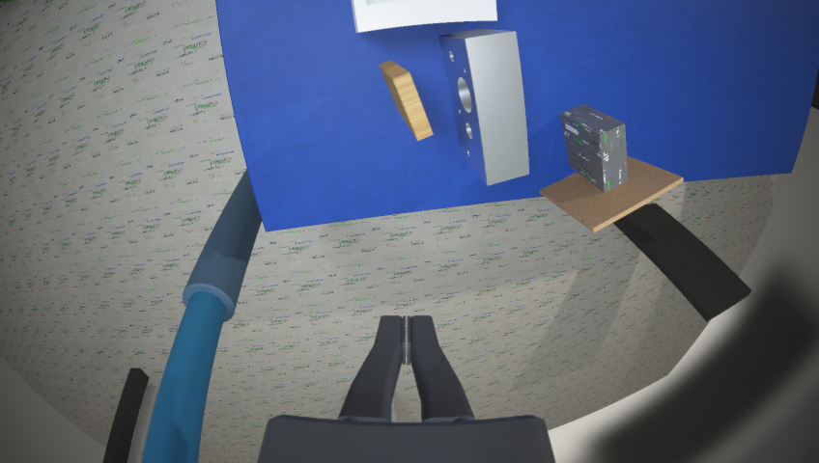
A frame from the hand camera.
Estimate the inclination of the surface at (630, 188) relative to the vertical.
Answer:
12°
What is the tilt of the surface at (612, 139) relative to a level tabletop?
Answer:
0°
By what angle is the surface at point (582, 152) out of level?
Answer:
90°
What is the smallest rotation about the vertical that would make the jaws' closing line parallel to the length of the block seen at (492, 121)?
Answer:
76°
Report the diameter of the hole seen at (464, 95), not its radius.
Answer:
3.7 cm
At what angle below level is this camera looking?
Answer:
54°
